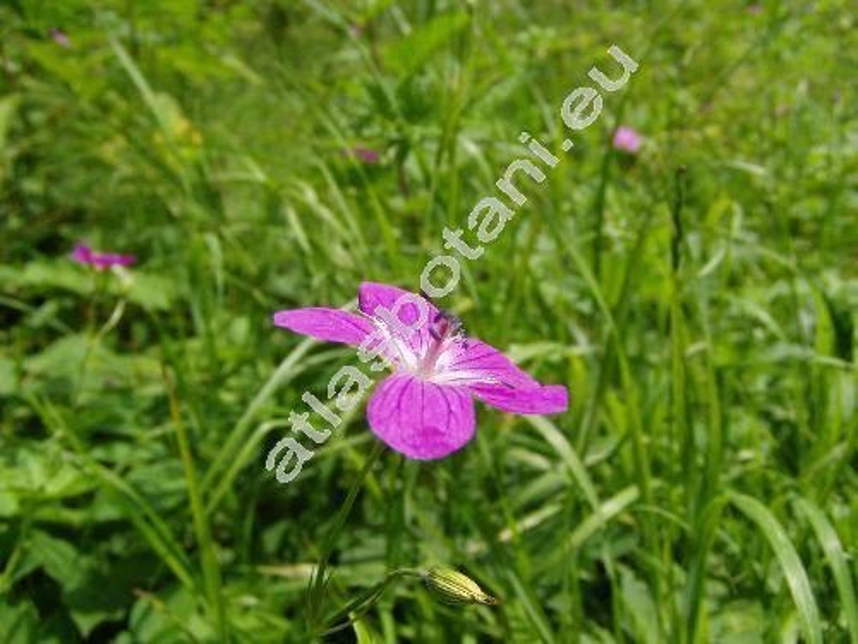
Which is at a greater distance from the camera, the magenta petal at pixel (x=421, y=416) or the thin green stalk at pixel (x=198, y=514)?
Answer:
thin green stalk
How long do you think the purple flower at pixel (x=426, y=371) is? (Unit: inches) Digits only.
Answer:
1.5
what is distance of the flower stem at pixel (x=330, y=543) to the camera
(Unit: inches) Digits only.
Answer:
5.3
